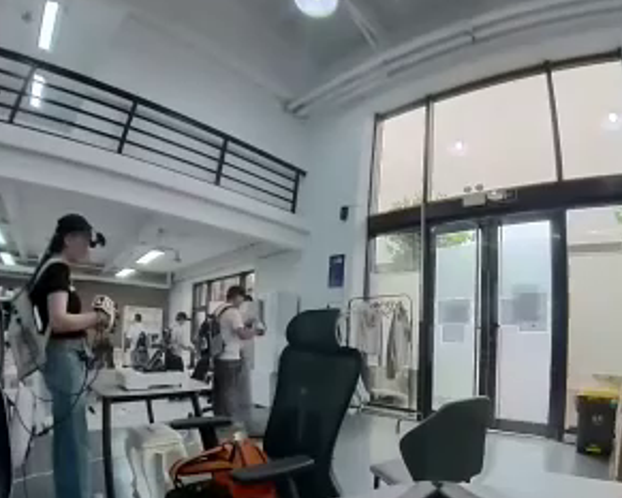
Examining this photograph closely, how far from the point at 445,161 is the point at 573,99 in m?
1.737

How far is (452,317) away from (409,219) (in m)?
1.404

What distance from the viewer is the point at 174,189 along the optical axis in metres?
3.918

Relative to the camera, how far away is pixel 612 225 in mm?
2290

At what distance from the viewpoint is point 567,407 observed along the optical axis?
85.40 inches

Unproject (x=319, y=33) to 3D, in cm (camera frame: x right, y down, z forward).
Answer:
(-6.9, -336.7, 497.5)

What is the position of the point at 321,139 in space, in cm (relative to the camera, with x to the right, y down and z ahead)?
(11.9, -175.9, 543.3)

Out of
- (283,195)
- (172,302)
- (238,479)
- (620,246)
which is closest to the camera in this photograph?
(238,479)

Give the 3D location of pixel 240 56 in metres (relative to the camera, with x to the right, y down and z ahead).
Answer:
(-1.163, -2.824, 4.889)

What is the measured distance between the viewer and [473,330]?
3130mm

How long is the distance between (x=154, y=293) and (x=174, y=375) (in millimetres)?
5586

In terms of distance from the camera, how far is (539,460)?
180.5 cm

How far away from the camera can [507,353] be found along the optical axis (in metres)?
2.787

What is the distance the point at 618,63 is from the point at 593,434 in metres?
4.176

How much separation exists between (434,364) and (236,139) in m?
3.965

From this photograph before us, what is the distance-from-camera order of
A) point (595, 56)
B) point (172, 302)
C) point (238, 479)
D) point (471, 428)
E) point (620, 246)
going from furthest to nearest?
point (172, 302), point (595, 56), point (620, 246), point (471, 428), point (238, 479)

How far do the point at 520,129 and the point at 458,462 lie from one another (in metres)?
3.753

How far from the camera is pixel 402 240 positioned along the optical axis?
4.106 metres

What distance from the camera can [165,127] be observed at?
4.190 metres

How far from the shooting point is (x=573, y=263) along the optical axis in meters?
2.502

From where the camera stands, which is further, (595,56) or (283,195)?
(283,195)

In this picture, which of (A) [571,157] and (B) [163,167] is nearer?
(A) [571,157]

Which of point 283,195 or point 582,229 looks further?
point 283,195
